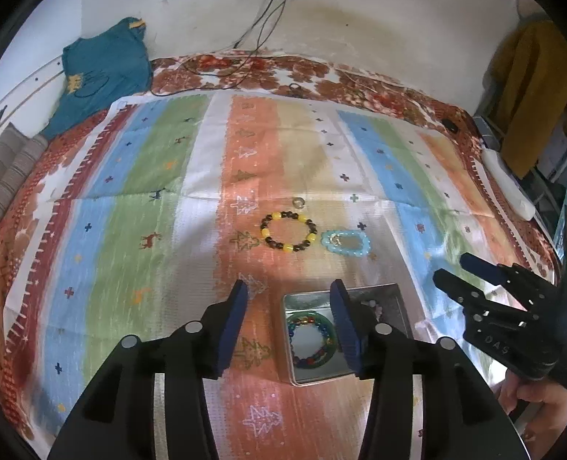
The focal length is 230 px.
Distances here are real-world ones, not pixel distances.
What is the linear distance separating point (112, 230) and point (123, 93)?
541 mm

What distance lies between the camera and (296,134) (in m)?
0.471

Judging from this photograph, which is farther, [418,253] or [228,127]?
[228,127]

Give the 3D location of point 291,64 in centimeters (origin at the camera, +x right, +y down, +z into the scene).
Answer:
(2.8, -62.7, 68.6)

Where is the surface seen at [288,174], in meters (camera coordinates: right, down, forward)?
(0.009, -0.097, 0.387)

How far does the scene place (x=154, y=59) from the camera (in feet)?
1.972

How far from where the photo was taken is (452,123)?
73.9cm

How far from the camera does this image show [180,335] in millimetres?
73

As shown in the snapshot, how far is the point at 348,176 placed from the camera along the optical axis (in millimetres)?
413

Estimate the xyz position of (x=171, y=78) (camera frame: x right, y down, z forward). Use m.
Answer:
(-0.378, -0.508, 0.562)

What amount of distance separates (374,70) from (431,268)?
0.896m

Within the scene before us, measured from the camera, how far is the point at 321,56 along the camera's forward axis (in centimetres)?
71.8

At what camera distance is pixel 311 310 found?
0.254 m

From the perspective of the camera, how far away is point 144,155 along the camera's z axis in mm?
360

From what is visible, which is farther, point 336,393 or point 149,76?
point 149,76

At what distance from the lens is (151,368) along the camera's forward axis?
0.061 m

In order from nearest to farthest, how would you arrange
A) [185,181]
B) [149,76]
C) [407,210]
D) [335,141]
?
[185,181]
[407,210]
[335,141]
[149,76]

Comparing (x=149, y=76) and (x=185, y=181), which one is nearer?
(x=185, y=181)

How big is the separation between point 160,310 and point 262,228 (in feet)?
0.579

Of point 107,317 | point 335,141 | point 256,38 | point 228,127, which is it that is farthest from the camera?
point 256,38

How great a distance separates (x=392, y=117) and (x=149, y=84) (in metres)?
0.855

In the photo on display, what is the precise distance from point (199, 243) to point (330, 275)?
0.180 metres

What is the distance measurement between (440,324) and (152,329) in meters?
0.392
